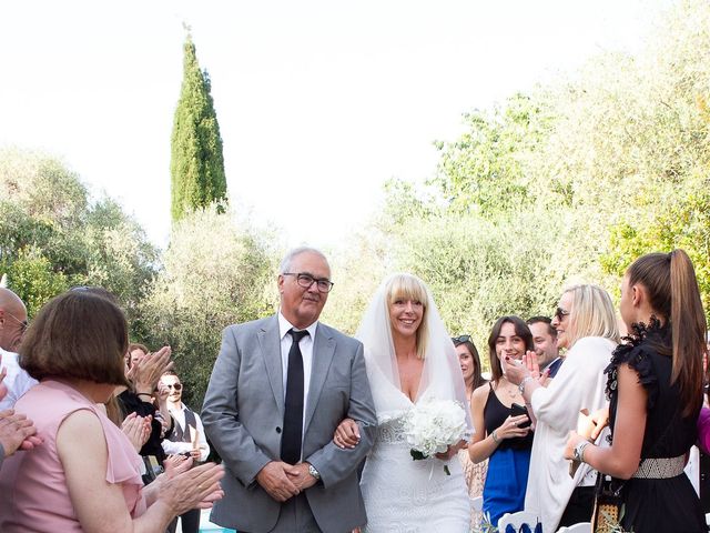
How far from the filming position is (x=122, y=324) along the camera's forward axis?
127 inches

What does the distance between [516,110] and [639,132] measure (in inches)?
739

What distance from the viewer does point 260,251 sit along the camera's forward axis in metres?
34.2

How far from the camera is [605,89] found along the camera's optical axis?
19422mm

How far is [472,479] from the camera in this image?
8.48m

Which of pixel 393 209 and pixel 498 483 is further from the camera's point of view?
pixel 393 209

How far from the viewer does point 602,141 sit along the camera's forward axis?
19.3 meters

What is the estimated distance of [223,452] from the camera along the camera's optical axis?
16.4 ft

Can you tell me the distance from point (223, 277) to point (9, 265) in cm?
732

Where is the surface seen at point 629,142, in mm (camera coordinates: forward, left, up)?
(18797, -5841, 2631)

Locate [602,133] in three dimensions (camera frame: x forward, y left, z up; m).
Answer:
(19.31, -5.42, 2.90)

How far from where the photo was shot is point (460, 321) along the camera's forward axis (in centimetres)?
2669

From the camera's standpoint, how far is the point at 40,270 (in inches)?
1131

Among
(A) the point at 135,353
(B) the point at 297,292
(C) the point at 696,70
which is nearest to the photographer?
(B) the point at 297,292

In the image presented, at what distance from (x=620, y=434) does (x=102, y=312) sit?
7.51ft

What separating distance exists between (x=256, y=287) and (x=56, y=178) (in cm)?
908

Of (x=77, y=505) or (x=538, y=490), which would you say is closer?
(x=77, y=505)

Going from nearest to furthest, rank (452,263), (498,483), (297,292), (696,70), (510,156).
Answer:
(297,292) → (498,483) → (696,70) → (452,263) → (510,156)

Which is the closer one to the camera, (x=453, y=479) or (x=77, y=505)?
(x=77, y=505)

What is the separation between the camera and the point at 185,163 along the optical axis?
37.7 meters

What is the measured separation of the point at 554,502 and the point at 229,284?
27.3 metres

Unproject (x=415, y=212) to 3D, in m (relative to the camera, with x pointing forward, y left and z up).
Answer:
(39.09, -2.67, 2.38)

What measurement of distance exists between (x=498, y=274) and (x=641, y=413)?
23503 mm
